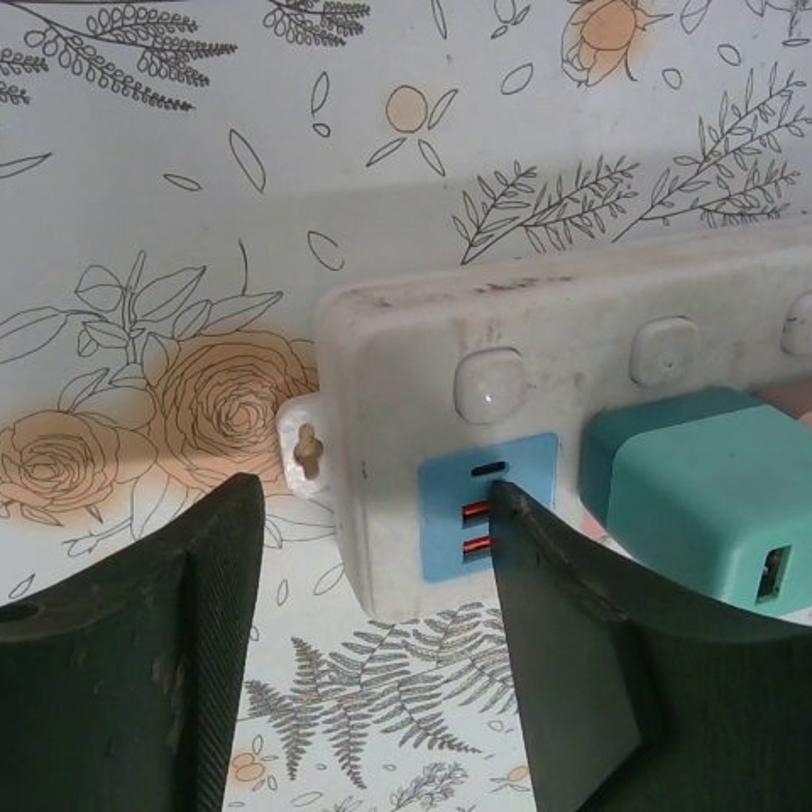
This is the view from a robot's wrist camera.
Query: distance left right from fingers to the teal plug at [729, 498]? Round it.
Result: right: 6 cm
